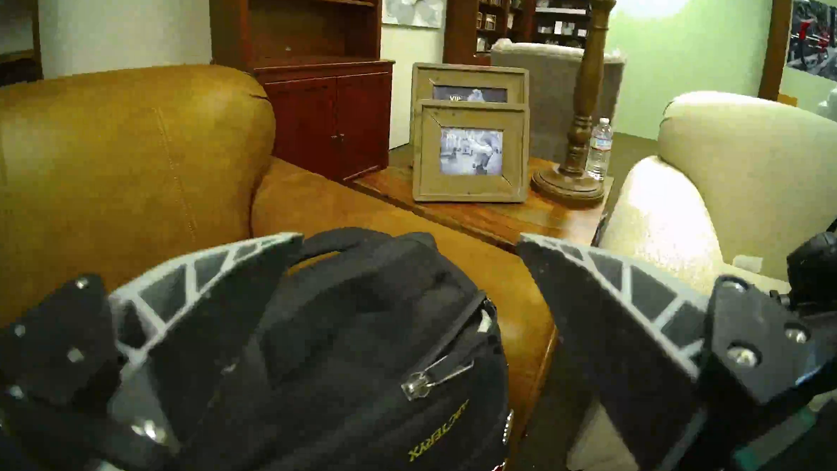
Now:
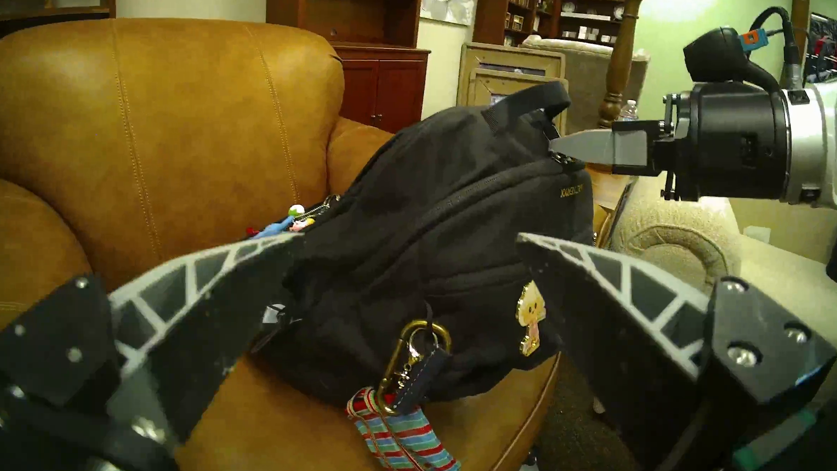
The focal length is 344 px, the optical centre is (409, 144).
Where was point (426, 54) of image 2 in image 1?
[389, 64]
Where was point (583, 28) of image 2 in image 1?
[559, 23]
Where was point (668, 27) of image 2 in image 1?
[645, 24]
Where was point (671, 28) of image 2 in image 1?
[649, 25]
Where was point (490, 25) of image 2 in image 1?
[462, 26]
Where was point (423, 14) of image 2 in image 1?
[387, 20]
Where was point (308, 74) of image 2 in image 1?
[224, 126]
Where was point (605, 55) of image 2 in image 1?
[577, 60]
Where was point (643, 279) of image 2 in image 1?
on the gripper
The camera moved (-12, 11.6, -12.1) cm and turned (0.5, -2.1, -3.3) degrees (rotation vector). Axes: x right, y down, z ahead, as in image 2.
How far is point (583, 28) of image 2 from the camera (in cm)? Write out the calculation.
Match in image 1: (559, 23)
Lens distortion: small
Without the rotation = (559, 23) rotated by (-0.5, 2.1, 3.3) degrees = (581, 34)
Shift in y = 34 - 28 = 6 px, too small to triangulate
Depth ≈ 409.8 cm
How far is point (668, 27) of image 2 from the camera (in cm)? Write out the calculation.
Match in image 1: (645, 24)
Lens distortion: too large to triangulate
Depth ≈ 362.2 cm
